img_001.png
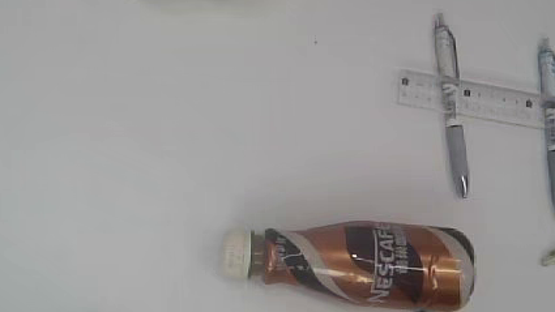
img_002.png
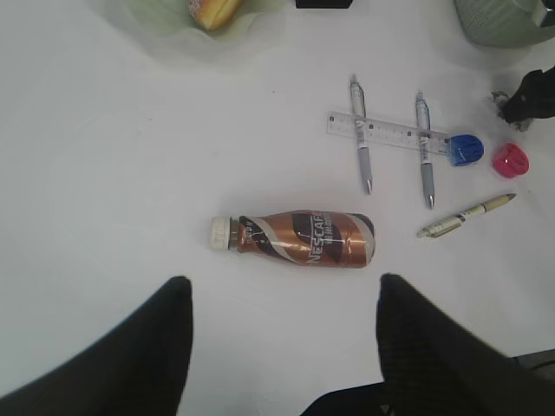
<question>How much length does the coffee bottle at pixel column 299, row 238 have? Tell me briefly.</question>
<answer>My estimate is 163 mm.</answer>
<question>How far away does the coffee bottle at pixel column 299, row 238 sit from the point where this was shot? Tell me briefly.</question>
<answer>413 mm.</answer>
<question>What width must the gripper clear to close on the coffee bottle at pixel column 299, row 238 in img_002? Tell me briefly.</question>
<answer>Roughly 51 mm.</answer>
